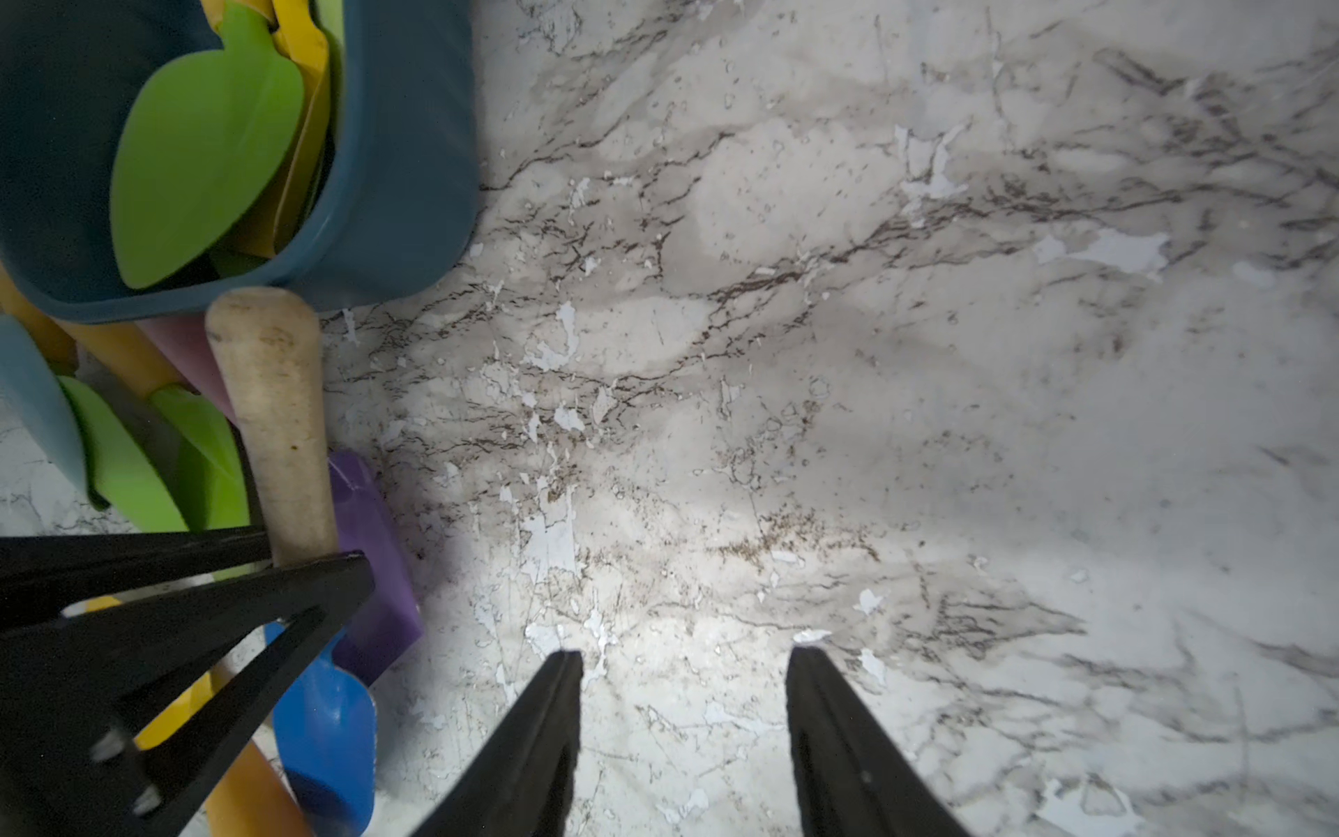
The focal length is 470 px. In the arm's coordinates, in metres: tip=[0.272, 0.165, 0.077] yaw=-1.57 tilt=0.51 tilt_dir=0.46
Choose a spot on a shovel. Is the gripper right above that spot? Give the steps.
Shovel: at (262, 326)
Where the gripper would land: (724, 568)
Error right in the picture ~ -0.091 m
Error up in the picture ~ 0.068 m
Picture right, in the arm's axes = (cos(yaw), sin(yaw)) = (cos(-1.57), sin(-1.57)) = (0.001, -1.000)
Picture up, in the arm's axes = (-sin(yaw), cos(yaw)) = (1.000, 0.001)
Move = error right * picture right + error up * picture up = -0.091 * (0.001, -1.000) + 0.068 * (1.000, 0.001) = (0.068, 0.091) m
Target = tip + move = (0.272, 0.165) + (0.068, 0.091) = (0.340, 0.256) m
Length of the move = sqrt(0.068**2 + 0.091**2) = 0.114 m
Lined up (within 0.02 m)? 0.114 >= 0.02, so no
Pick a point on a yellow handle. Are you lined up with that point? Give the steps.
Yellow handle: at (118, 344)
Where the gripper would land: (724, 568)
Error right in the picture ~ -0.268 m
Error up in the picture ~ 0.077 m
Picture right, in the arm's axes = (cos(yaw), sin(yaw)) = (cos(-1.57), sin(-1.57)) = (0.001, -1.000)
Picture up, in the arm's axes = (-sin(yaw), cos(yaw)) = (1.000, 0.001)
Move = error right * picture right + error up * picture up = -0.268 * (0.001, -1.000) + 0.077 * (1.000, 0.001) = (0.077, 0.268) m
Target = tip + move = (0.272, 0.165) + (0.077, 0.268) = (0.349, 0.433) m
Length of the move = sqrt(0.077**2 + 0.268**2) = 0.279 m
Lined up (within 0.02 m)? 0.279 >= 0.02, so no
